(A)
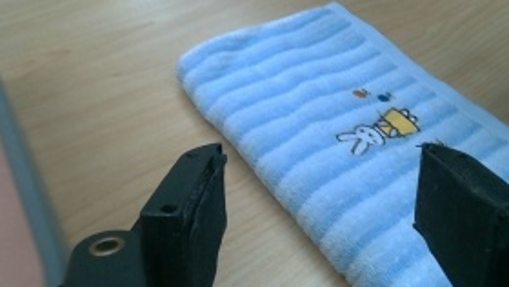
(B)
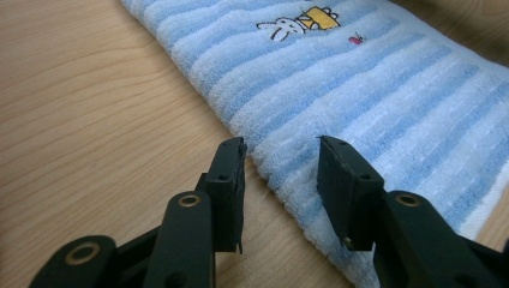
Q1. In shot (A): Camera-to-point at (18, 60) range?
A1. around 12.1 in

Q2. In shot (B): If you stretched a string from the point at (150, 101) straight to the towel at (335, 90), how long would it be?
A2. around 3.7 in

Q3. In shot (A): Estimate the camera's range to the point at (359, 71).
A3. around 10.9 in

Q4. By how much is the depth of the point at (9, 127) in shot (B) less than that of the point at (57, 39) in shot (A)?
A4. 8.0 in

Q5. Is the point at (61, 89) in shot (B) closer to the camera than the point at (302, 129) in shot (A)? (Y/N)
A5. Y

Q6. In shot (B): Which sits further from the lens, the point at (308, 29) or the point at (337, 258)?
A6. the point at (308, 29)

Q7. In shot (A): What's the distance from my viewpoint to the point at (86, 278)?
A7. around 2.4 in

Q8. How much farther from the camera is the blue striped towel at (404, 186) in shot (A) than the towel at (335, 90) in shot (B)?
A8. 3.4 in

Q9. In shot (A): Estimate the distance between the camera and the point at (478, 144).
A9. around 9.0 in

